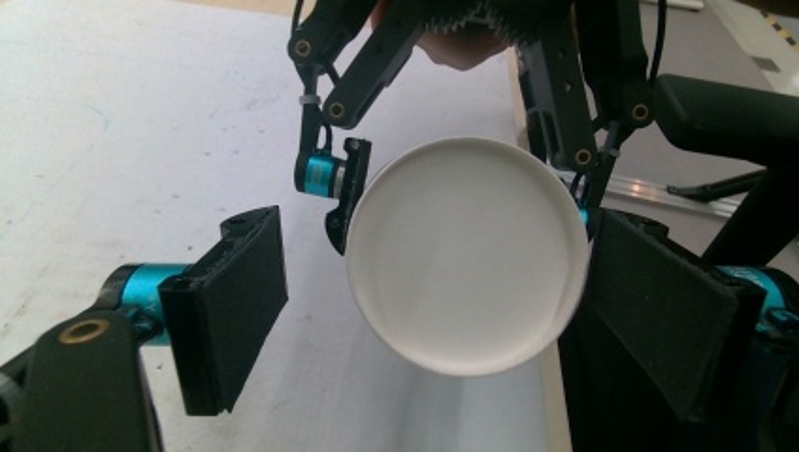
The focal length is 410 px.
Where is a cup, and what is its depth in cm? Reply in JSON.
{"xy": [466, 255], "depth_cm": 9.8}
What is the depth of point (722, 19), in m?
1.962
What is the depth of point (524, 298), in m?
0.098
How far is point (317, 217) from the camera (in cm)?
25.7
